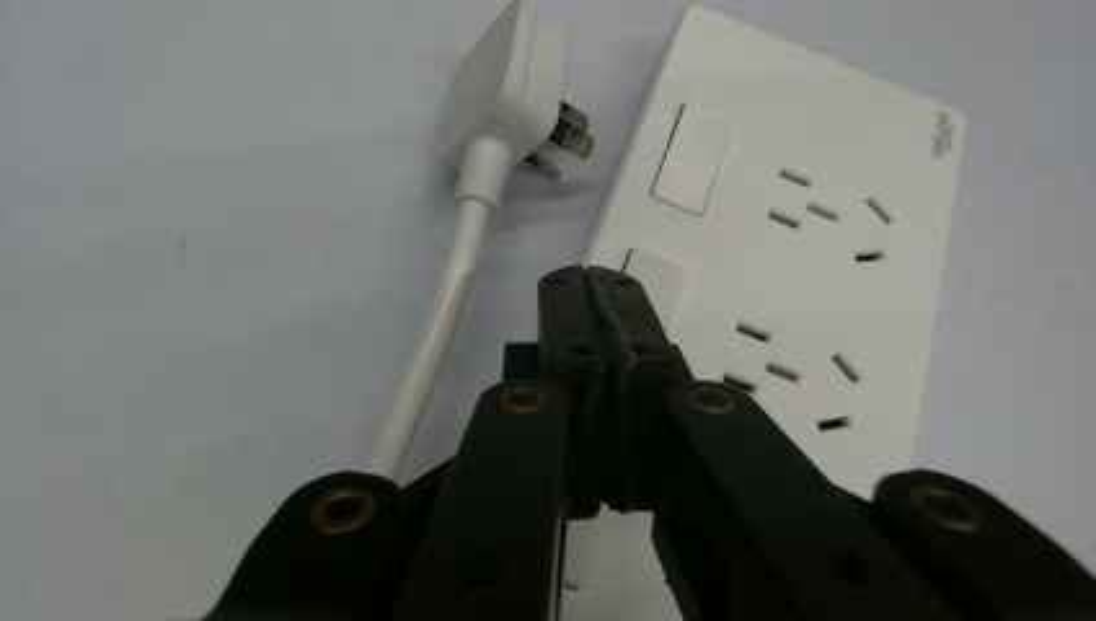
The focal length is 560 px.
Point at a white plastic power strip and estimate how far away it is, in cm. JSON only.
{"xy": [779, 213], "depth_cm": 13.9}
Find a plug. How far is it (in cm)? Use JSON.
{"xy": [507, 112], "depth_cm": 12.8}
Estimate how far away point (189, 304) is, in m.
0.142
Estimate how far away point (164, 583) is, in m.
0.125
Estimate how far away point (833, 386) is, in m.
0.129
